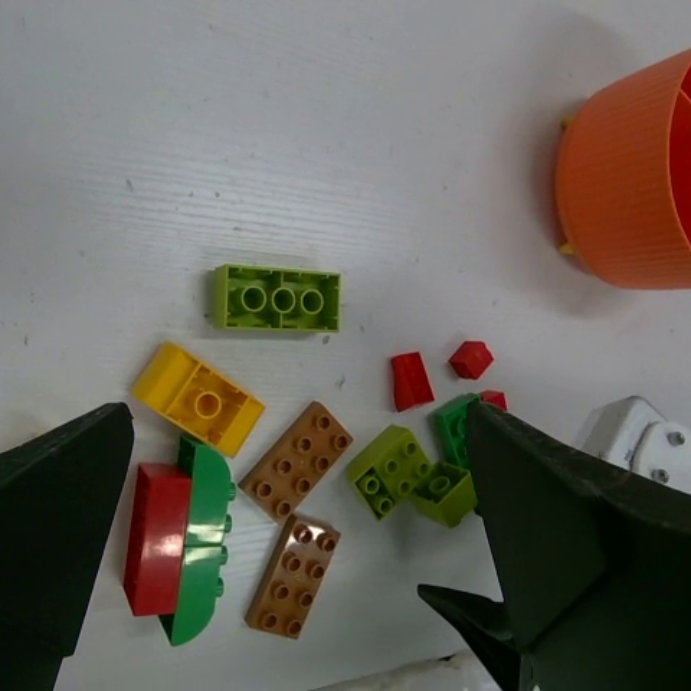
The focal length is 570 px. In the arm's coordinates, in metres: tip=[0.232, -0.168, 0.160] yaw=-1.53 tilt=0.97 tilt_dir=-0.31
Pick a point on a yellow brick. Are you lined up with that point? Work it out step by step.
Yellow brick: pixel (176, 385)
Spot straight below the gripper: (180, 388)
Offset right in the picture ≈ -0.001 m
Offset up in the picture ≈ 0.002 m
Picture right, in the arm's axes = (cos(yaw), sin(yaw)) = (cos(-1.53), sin(-1.53)) = (0.041, -0.999)
Picture up, in the arm's axes = (-sin(yaw), cos(yaw)) = (0.999, 0.041)
Move = offset right · picture right + offset up · picture up = -0.001 · (0.041, -0.999) + 0.002 · (0.999, 0.041) = (0.002, 0.001) m
New position = tip + move = (0.232, -0.168) + (0.002, 0.001) = (0.234, -0.167) m
Distance to move = √(0.002² + 0.001²) = 0.002 m
Lined up (within 0.02 m)? 0.002 < 0.02, so yes
